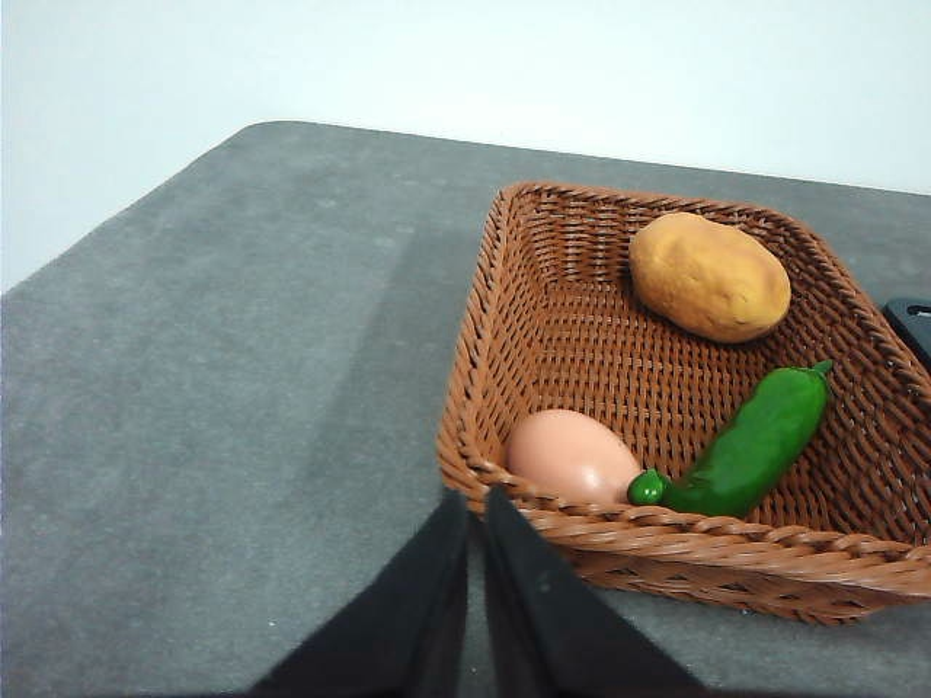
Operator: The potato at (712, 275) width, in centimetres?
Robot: 6.4 centimetres.
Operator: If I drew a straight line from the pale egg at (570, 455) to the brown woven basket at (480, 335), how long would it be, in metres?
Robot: 0.063 metres.
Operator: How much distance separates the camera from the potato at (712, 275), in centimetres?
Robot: 35.0 centimetres.
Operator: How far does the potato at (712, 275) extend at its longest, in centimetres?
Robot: 9.0 centimetres.
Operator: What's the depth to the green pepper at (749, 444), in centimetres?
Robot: 26.8 centimetres.
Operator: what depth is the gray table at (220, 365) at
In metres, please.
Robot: 0.342 metres.
